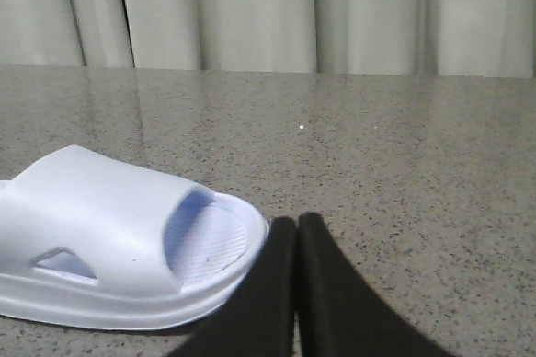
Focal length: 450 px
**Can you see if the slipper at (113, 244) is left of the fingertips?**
yes

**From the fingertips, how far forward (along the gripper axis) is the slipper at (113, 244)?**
Still 81 millimeters.

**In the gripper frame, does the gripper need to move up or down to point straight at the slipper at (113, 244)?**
You'd move down.

